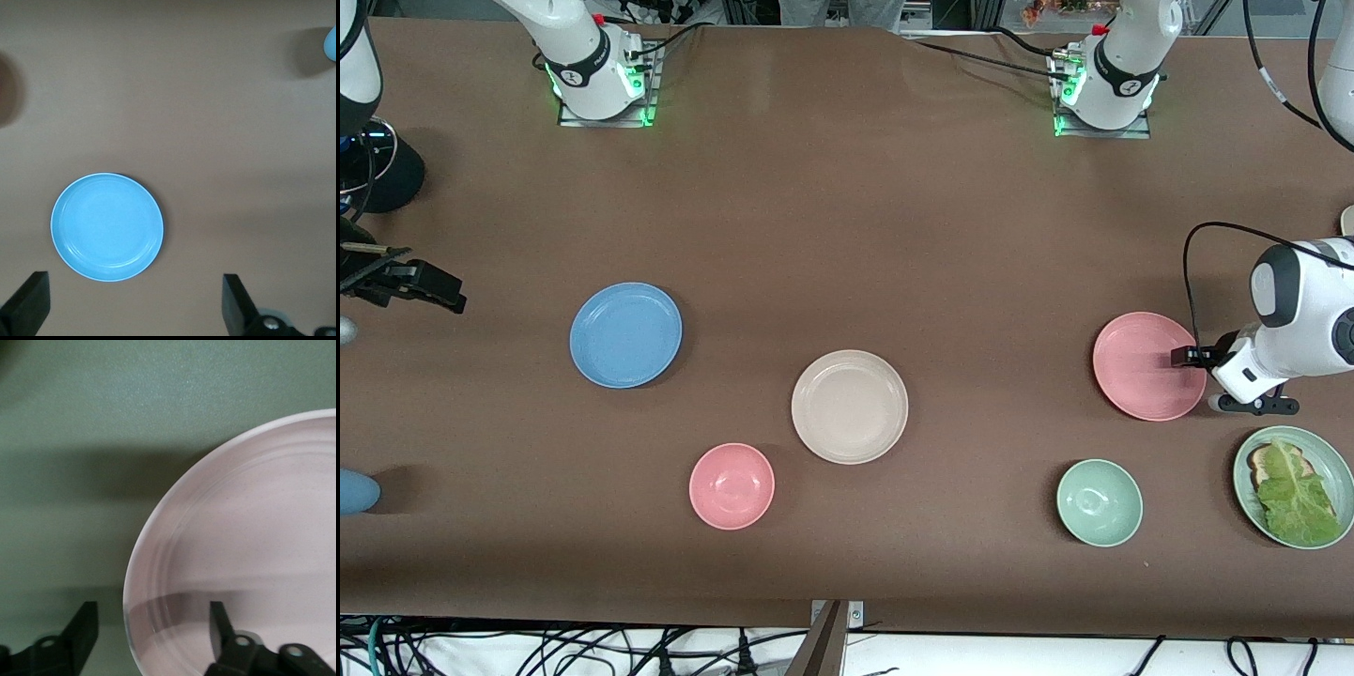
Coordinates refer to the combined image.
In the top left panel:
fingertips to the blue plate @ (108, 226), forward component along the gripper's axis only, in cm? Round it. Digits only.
37
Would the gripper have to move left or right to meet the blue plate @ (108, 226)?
left
